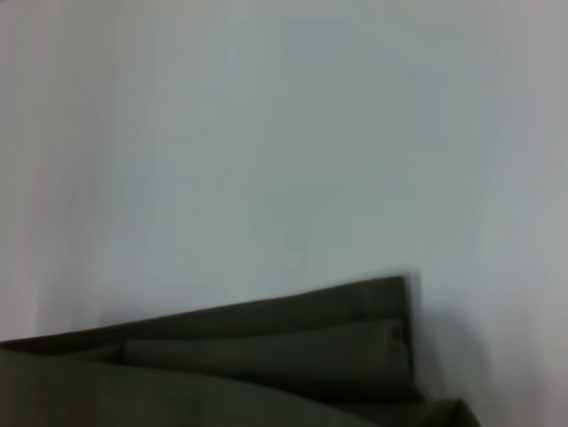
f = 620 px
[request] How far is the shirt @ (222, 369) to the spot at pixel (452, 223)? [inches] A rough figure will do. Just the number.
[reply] 5
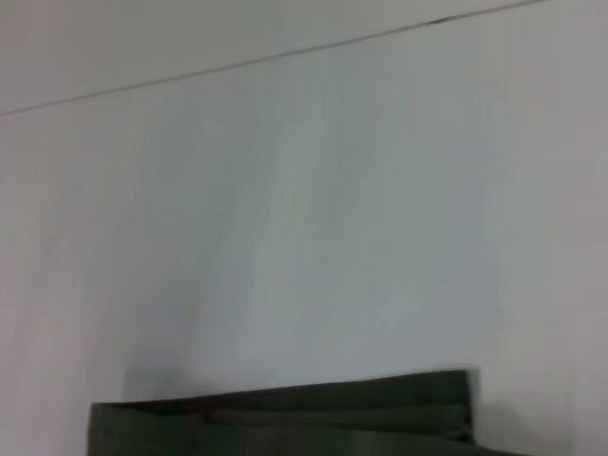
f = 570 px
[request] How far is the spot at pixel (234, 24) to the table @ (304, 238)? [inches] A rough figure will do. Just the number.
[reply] 9
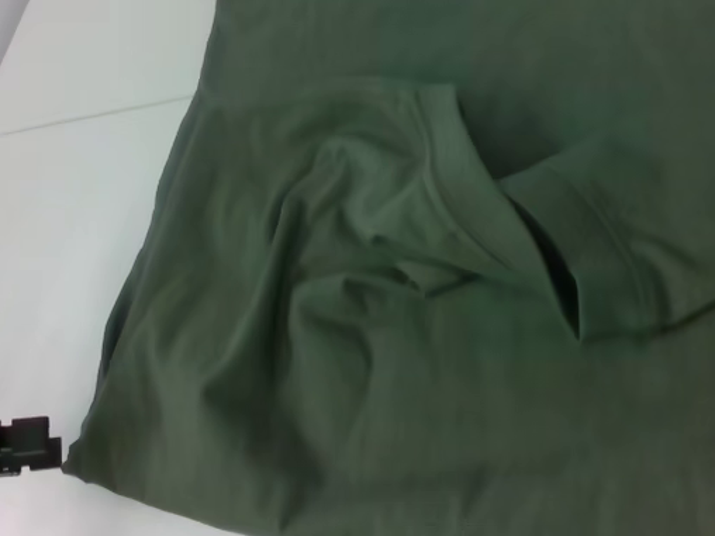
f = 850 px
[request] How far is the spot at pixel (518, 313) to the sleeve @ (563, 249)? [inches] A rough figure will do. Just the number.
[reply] 2
